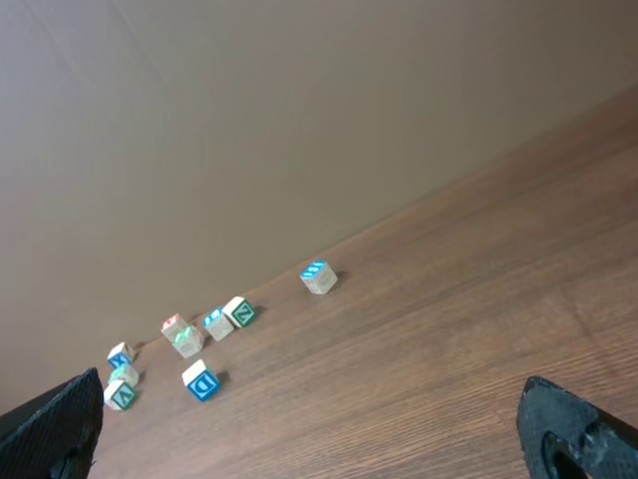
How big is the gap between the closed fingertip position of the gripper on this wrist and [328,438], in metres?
0.283

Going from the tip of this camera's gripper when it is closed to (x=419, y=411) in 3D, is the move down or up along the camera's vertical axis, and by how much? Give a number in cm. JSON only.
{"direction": "down", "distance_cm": 9.3}

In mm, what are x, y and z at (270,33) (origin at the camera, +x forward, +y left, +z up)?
(532, 60, 256)

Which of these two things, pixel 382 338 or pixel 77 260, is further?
pixel 77 260

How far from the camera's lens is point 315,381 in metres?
0.418

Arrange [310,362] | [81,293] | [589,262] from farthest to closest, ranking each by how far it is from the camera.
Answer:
[81,293] > [310,362] > [589,262]

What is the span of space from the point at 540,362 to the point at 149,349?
625 mm

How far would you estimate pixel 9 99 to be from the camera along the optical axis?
578 millimetres

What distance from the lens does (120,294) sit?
717mm

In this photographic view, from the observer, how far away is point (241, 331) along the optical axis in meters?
0.592

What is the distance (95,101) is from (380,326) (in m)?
0.480

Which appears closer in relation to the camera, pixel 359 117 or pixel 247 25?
pixel 247 25

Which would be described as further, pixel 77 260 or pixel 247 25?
pixel 77 260

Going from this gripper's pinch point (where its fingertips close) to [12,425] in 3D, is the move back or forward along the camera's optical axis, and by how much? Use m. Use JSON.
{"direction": "back", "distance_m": 0.027}

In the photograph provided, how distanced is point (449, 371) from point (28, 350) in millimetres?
786

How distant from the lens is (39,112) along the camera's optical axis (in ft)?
1.919

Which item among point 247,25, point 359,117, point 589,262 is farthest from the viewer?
point 359,117

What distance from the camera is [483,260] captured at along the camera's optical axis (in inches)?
16.80

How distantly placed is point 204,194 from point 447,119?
35.6cm

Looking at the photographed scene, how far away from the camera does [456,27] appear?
20.55 inches

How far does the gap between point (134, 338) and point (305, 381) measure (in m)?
0.461

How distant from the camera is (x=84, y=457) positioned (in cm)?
8.7

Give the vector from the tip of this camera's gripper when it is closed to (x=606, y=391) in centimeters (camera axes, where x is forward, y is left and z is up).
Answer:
(16.4, -17.4, -5.6)

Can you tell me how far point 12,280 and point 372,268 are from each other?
0.611 metres

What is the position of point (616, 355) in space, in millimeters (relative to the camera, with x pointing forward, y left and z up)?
(273, -187, -73)

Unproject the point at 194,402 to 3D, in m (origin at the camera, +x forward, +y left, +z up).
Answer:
(0.508, 0.147, -0.193)

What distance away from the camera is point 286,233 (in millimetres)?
656
